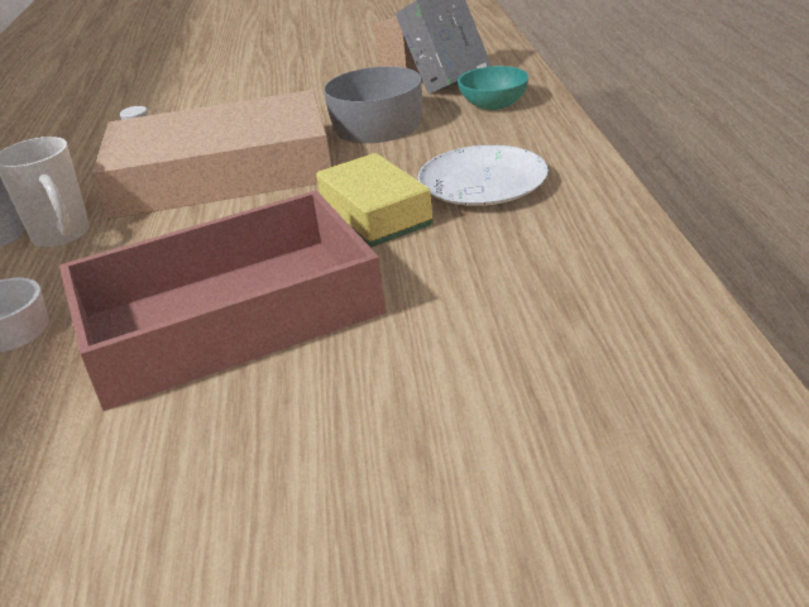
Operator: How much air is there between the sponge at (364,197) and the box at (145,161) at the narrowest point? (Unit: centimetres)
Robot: 4.6 cm
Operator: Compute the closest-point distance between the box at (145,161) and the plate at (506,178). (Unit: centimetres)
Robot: 10.2 cm
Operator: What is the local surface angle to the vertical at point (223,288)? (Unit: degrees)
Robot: 90°
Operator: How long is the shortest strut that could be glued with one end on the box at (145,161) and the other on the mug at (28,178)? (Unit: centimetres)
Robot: 1.6 cm
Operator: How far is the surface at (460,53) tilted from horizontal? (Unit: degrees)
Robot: 63°
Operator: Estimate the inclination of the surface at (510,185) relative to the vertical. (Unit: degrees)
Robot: 90°
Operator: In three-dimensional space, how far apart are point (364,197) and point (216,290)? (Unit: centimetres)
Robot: 16.7 cm
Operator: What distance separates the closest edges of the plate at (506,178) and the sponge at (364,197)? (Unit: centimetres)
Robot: 1.6 cm
